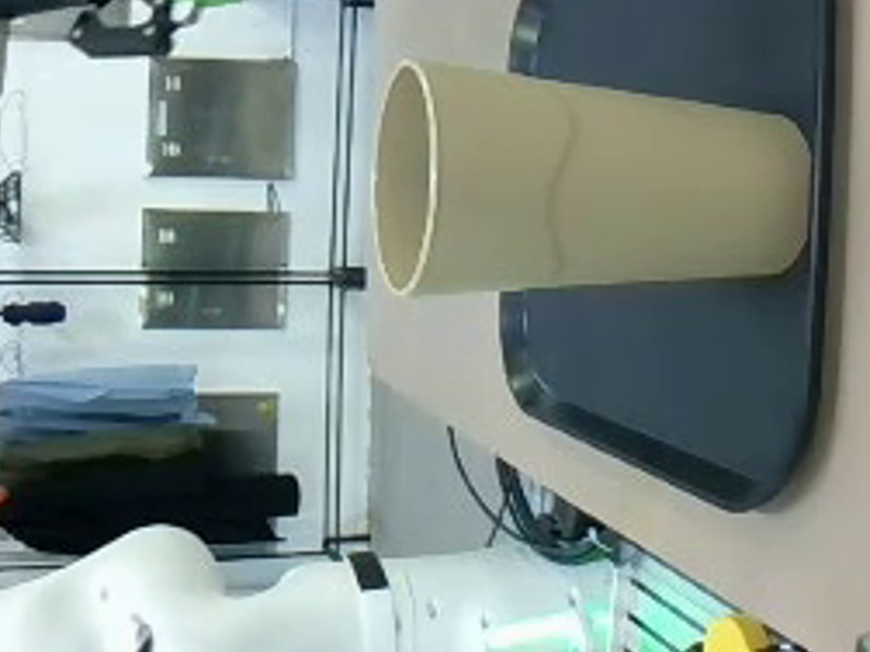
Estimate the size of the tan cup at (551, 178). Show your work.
Actual span ≈ 16.9 cm
Opposite edges: (376, 178), (809, 178)
Span in the image = 809 − 376 = 433 px
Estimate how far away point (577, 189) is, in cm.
43.6
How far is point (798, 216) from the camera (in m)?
0.478
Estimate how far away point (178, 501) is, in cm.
416.5
